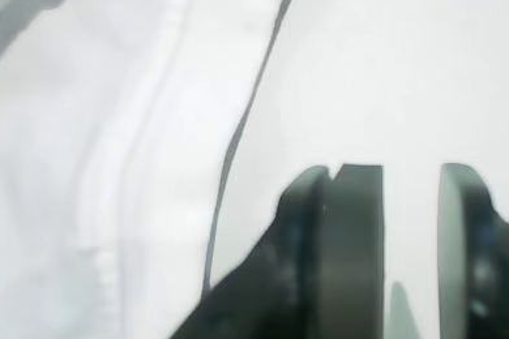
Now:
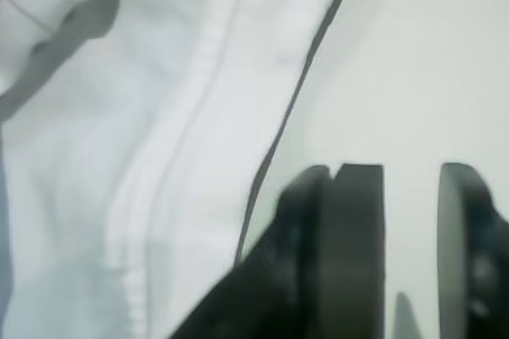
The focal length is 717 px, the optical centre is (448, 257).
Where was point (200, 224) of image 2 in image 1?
[172, 201]
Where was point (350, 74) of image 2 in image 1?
[319, 40]
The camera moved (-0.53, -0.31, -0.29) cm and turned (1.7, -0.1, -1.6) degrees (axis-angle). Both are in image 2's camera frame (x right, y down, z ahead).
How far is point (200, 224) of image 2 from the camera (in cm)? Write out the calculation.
Same point in image 1: (172, 201)
Lens distortion: small
With the camera's turn undone = (172, 201) rotated by (-1.7, 0.1, 1.6) degrees = (175, 215)
Disparity in x = 175 - 200 = -25 px
Pixels from centre = 175 - 448 = -273 px
Depth = (focal length · move right - pixels from centre · move ahead) / disparity = (717 · (-0.53) - (-273) · (-0.29)) / (-25) = (-380.01 - 79.17) / (-25) = -459.18 / (-25) = 18.4 cm
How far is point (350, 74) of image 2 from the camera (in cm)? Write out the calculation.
Same point in image 1: (319, 40)
Lens distortion: small
With the camera's turn undone = (319, 40) rotated by (-1.7, 0.1, 1.6) degrees = (327, 60)
Disparity in x = 327 - 350 = -23 px
Pixels from centre = 327 - 448 = -121 px
Depth = (focal length · move right - pixels from centre · move ahead) / disparity = (717 · (-0.53) - (-121) · (-0.29)) / (-23) = (-380.01 - 35.09) / (-23) = -415.1 / (-23) = 18.0 cm
